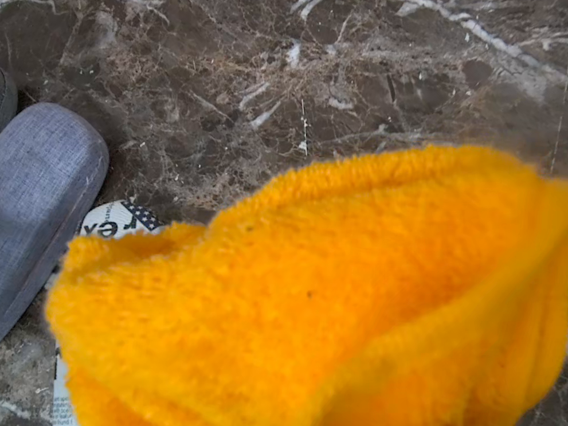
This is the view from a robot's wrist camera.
From the viewpoint of this photo, the spot at pixel (411, 279) is 65 mm away.
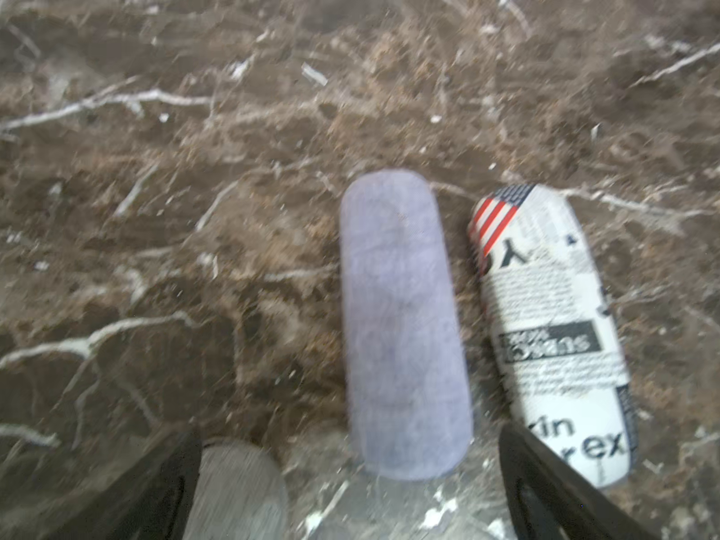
From the viewpoint of this photo, the spot at pixel (339, 52) is 254 mm away.
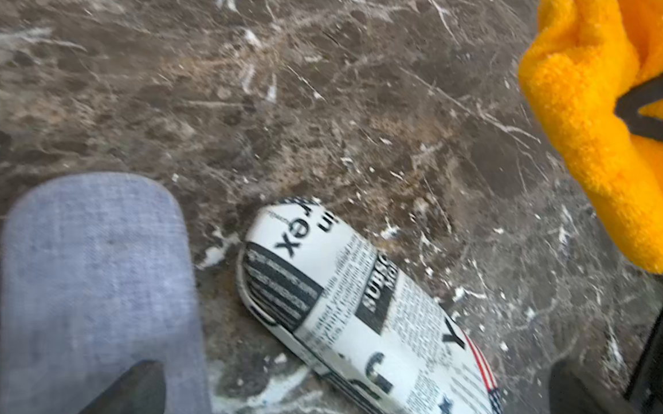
From the viewpoint of this photo, the spot at pixel (450, 111) is 334 mm away.
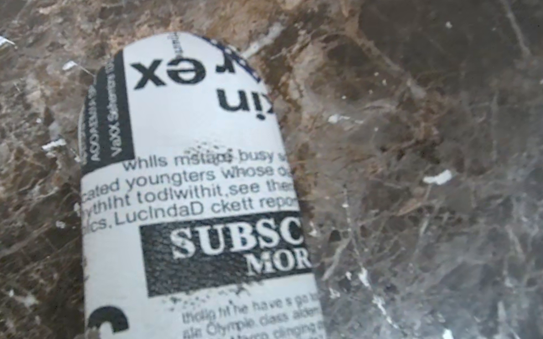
From the viewpoint of this photo, the newsprint eyeglass case at (194, 236) is 88 mm away.
